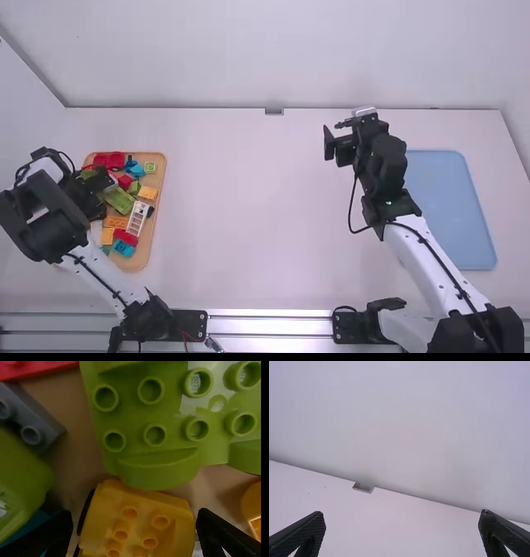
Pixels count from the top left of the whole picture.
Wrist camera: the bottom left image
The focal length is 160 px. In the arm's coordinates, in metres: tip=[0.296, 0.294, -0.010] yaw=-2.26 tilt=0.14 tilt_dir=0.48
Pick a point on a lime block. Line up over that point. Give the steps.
Lime block: at (24, 479)
Spot straight below the gripper: (134, 518)
Offset right in the picture: about -0.042 m
Offset up in the picture: about 0.038 m
Picture right, in the arm's axes = (cos(yaw), sin(yaw)) = (cos(-2.26), sin(-2.26)) = (-0.636, -0.772)
Picture up, in the arm's axes = (-sin(yaw), cos(yaw)) = (0.772, -0.636)
Move = offset right * picture right + offset up * picture up = -0.042 * (-0.636, -0.772) + 0.038 * (0.772, -0.636) = (0.056, 0.008) m
Target = tip + move = (0.296, 0.294) + (0.056, 0.008) = (0.352, 0.302) m
Distance to move = sqrt(0.056^2 + 0.008^2) = 0.057 m
Lined up to begin with (within 0.02 m)? 0.057 >= 0.02, so no
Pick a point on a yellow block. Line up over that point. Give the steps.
Yellow block: at (177, 528)
Spot straight below the gripper: (134, 518)
Offset right in the picture: about 0.024 m
Offset up in the picture: about 0.004 m
Picture right, in the arm's axes = (cos(yaw), sin(yaw)) = (cos(-2.26), sin(-2.26)) = (-0.636, -0.772)
Picture up, in the arm's axes = (-sin(yaw), cos(yaw)) = (0.772, -0.636)
Move = offset right * picture right + offset up * picture up = 0.024 * (-0.636, -0.772) + 0.004 * (0.772, -0.636) = (-0.012, -0.021) m
Target = tip + move = (0.296, 0.294) + (-0.012, -0.021) = (0.284, 0.273) m
Distance to move = sqrt((-0.012)^2 + (-0.021)^2) = 0.024 m
Lined up to begin with (within 0.02 m)? 0.024 >= 0.02, so no
